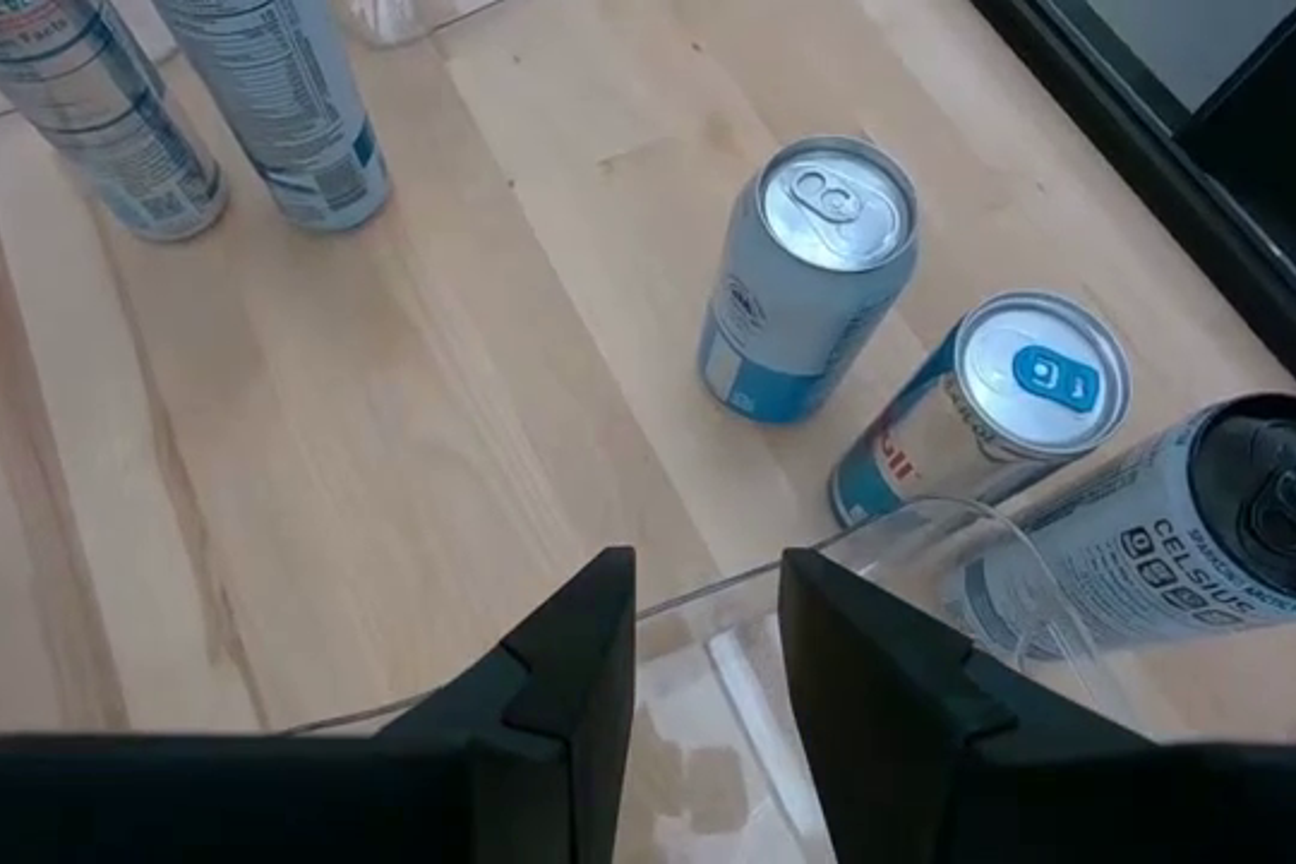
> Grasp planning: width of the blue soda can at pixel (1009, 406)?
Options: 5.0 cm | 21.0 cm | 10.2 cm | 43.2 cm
5.0 cm
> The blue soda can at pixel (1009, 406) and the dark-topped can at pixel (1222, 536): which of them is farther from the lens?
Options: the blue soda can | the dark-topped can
the blue soda can
